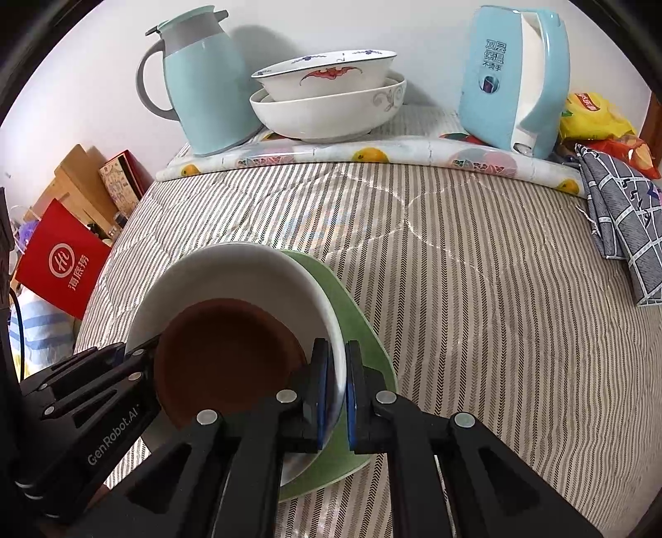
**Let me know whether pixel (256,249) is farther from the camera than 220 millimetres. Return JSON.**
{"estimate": false}

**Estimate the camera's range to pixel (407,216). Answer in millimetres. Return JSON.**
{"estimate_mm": 213}

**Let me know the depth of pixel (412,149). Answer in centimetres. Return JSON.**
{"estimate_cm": 22.7}

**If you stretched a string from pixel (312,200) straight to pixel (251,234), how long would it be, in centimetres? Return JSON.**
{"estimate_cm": 6.7}

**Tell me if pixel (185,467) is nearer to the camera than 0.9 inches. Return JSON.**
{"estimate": false}

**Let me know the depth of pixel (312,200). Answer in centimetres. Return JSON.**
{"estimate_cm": 23.8}

